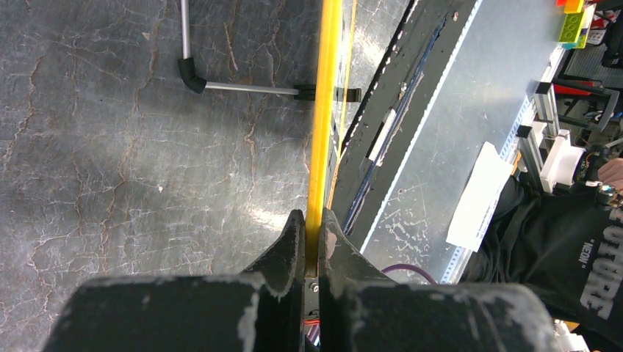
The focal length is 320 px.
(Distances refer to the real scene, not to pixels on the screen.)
Work out how far the point at (174, 18) is from the point at (462, 320).
Answer:
10 in
Work out how far the point at (196, 256) is from the point at (73, 191).
Answer:
4 in
Work out how far the point at (65, 53) is from the point at (67, 278).
Answer:
6 in
Could you figure out which of the point at (196, 256) and the point at (174, 18) is farther away?
Answer:
the point at (196, 256)
How far away does the point at (228, 18) sit from the point where this was shot?
Answer:
9 in
How far into the scene is the point at (67, 278), counting from the camera?
Answer:
8 in
Say the depth of the point at (73, 191).
Answer:
8 in
